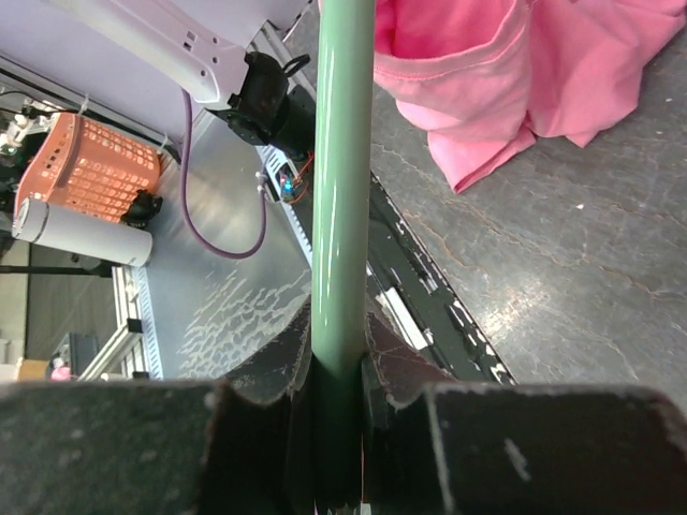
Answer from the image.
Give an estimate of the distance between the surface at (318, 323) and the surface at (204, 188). 69.1 centimeters.
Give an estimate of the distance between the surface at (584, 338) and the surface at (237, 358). 40.9 centimeters.
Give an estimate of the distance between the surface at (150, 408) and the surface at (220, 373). 57.6 centimeters.
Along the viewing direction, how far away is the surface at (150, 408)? 3.3 centimeters.
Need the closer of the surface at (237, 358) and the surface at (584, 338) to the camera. The surface at (584, 338).
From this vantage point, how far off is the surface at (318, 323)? 9.1 centimeters.
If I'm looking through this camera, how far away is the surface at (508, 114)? 30.4 centimeters.
